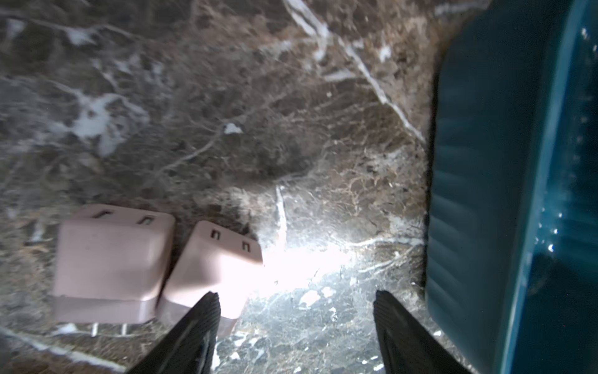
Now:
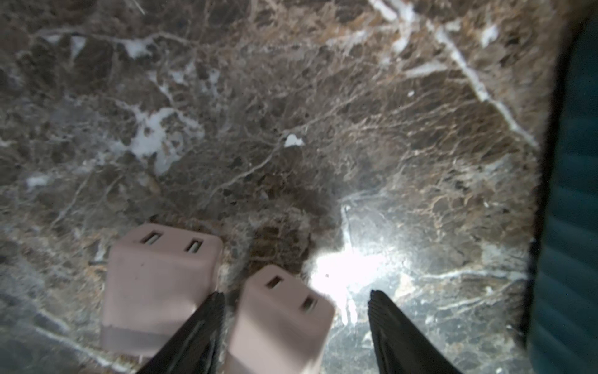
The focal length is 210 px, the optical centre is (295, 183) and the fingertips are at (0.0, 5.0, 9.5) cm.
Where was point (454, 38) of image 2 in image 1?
[360, 54]
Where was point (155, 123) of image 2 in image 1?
[99, 107]
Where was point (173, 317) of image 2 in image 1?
[128, 283]
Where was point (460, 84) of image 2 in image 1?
[366, 89]
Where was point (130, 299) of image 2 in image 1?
[83, 268]
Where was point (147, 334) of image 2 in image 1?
[102, 301]
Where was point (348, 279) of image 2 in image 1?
[284, 249]
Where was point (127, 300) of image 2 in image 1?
[81, 270]
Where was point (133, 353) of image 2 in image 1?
[87, 321]
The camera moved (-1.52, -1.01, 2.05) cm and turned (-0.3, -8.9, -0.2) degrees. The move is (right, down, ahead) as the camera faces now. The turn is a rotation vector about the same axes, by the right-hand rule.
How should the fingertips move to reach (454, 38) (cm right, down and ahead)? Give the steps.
Same point in image 1: (360, 54)
Lens distortion: small
Without the rotation = (360, 54) rotated by (0.3, 8.9, 0.2) degrees = (399, 44)
Parallax in x = 399 - 454 = -55 px
Pixels from centre = 399 - 295 = 104 px
Depth = (focal length * move right - pixels from centre * move ahead) / parallax = (210 * (-1.52) - 104 * 2.05) / (-55) = (-319.2 - 213.2) / (-55) = -532.4 / (-55) = 9.7 cm
Right of the camera ~ 7.4 cm
Down from the camera ~ -6.3 cm
Offset = (right, down, depth) - fingertips = (7.4, -6.3, 9.7) - (0.0, 5.0, 9.5) = (7.4, -11.3, 0.2) cm
If I closed now, would that point be between the fingertips? no
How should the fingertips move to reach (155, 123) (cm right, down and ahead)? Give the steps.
Same point in image 1: (99, 107)
Lens distortion: small
Without the rotation = (99, 107) rotated by (0.3, 8.9, 0.2) degrees = (153, 114)
Parallax in y = 114 - 123 = -9 px, too small to triangulate
Depth by eye ~ 9.3 cm
Right of the camera ~ -6.2 cm
Down from the camera ~ -2.5 cm
Offset = (right, down, depth) - fingertips = (-6.2, -2.5, 9.3) - (0.0, 5.0, 9.5) = (-6.2, -7.5, -0.2) cm
If I closed now, would that point be between the fingertips? no
